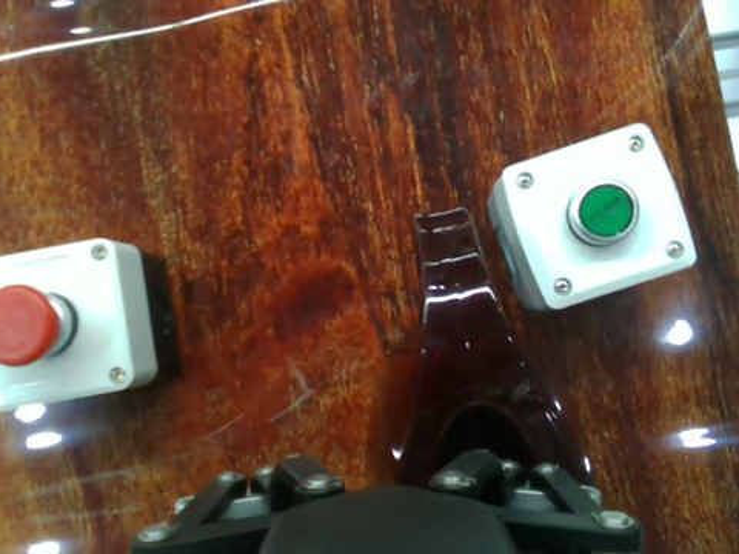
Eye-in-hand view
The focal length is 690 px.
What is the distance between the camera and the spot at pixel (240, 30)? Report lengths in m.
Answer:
About 0.407 m.
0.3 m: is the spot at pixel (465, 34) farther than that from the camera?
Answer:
Yes.
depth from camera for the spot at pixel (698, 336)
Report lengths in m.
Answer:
About 0.380 m.
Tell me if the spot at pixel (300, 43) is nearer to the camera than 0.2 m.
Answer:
No.
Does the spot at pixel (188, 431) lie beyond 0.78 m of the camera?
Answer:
No.
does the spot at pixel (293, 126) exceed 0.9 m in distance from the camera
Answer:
No.
